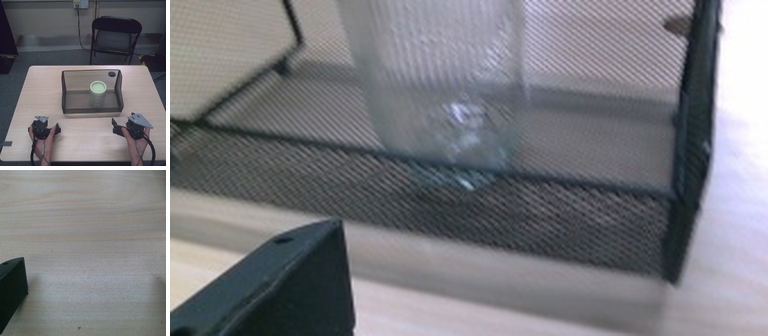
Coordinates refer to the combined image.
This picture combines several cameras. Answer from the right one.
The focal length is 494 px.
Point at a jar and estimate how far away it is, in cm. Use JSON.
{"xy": [435, 57], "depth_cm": 19.2}
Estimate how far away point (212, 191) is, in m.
0.25
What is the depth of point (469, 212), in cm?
23.2
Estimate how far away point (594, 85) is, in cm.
34.5
